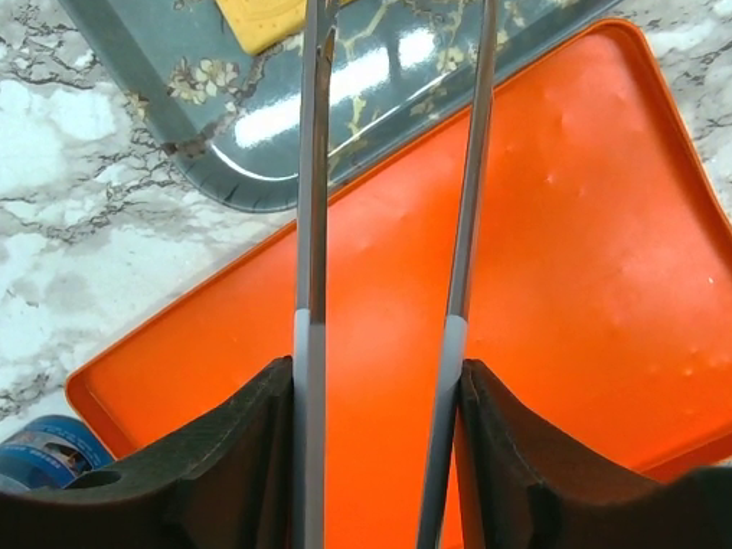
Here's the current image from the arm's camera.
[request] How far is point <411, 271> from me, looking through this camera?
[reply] 26.5 cm
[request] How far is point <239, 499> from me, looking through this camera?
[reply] 9.0 cm
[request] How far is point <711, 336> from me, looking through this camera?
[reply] 24.8 cm
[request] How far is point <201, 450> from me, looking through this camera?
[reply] 8.6 cm
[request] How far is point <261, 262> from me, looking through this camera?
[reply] 27.7 cm
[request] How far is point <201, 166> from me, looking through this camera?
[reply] 25.6 cm
